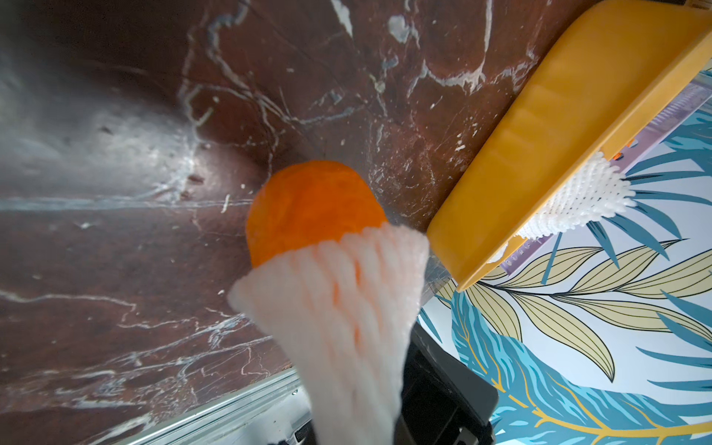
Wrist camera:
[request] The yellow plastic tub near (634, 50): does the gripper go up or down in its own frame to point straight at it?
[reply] up
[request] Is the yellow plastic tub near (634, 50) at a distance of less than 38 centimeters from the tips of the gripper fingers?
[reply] yes
